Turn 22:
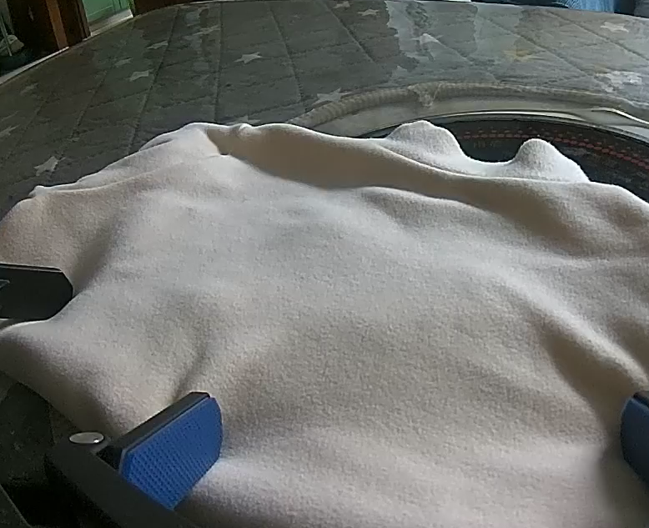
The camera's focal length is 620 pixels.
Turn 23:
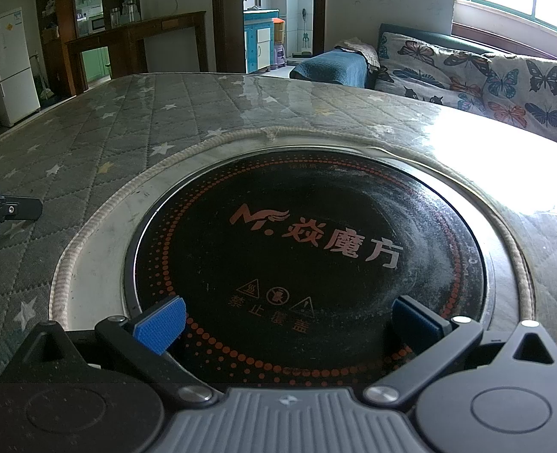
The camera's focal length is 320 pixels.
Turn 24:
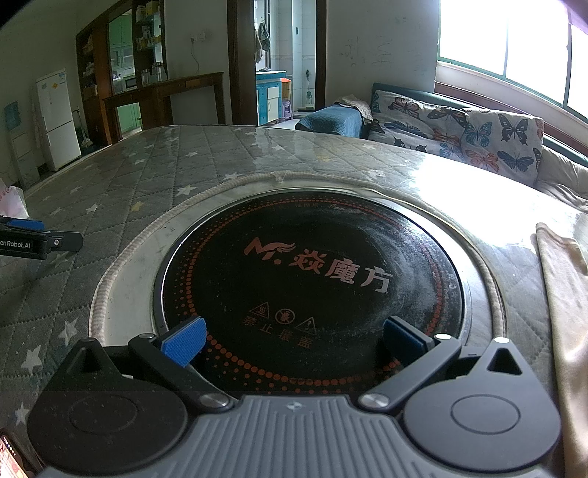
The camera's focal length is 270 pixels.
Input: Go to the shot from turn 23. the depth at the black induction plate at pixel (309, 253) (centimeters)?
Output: I'd estimate 19.3 cm.
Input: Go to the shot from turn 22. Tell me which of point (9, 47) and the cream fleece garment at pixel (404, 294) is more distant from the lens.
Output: I'd go with point (9, 47).
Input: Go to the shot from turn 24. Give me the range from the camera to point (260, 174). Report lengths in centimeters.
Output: About 32.2 cm.
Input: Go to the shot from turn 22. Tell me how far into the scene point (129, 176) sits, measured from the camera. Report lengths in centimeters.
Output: 26.6 cm or so.
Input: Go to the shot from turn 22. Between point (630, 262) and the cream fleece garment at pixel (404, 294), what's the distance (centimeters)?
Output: Somewhere around 7.5 cm.
